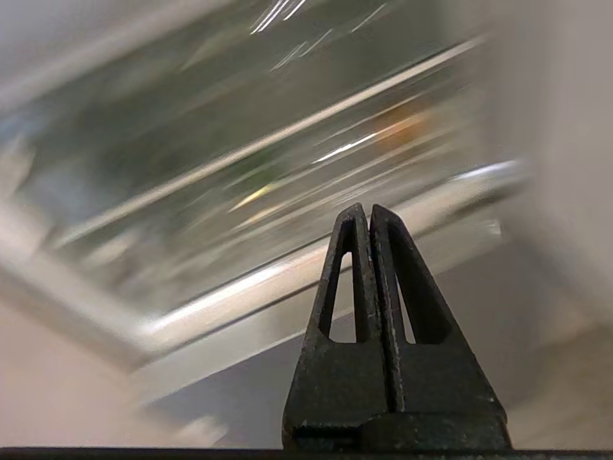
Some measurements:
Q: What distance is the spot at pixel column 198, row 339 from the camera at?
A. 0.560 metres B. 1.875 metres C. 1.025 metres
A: A. 0.560 metres
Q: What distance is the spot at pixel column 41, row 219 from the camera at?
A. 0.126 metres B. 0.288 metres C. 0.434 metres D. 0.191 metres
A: C. 0.434 metres
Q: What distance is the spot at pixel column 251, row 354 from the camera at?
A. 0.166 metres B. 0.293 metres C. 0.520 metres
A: C. 0.520 metres
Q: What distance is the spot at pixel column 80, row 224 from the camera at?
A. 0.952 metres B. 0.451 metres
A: B. 0.451 metres
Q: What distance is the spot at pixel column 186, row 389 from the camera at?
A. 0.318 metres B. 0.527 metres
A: B. 0.527 metres
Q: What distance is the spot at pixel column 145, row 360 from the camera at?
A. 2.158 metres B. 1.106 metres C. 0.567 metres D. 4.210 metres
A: C. 0.567 metres
